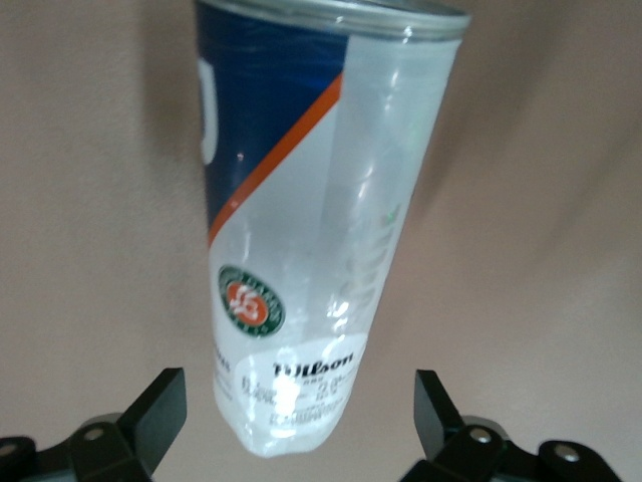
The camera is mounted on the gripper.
### Which way to the can from the tool tip, left or right?
right

